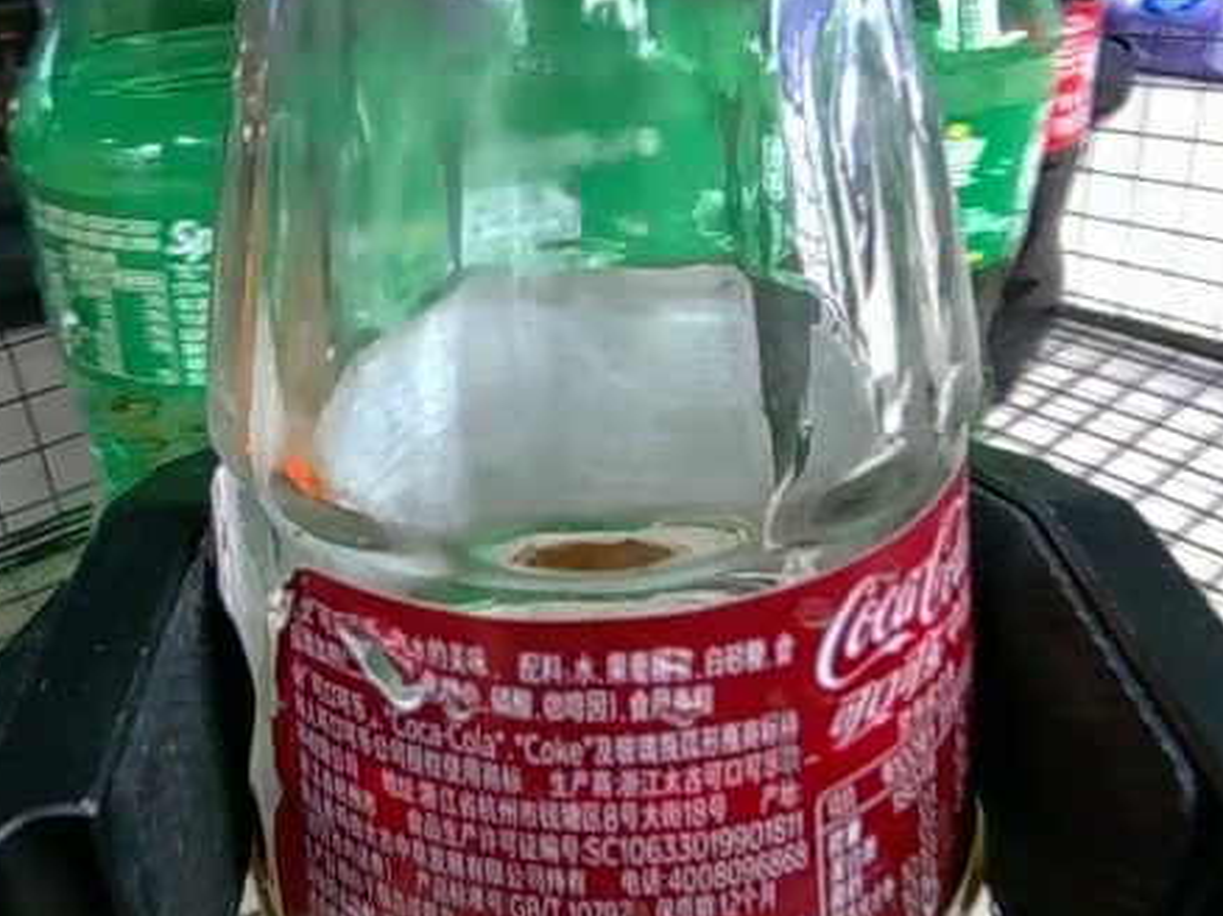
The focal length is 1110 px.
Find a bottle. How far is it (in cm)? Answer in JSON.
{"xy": [481, 654], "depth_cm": 6.0}
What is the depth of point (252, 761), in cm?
7.3
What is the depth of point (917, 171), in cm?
6.8
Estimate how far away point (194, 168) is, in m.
0.147
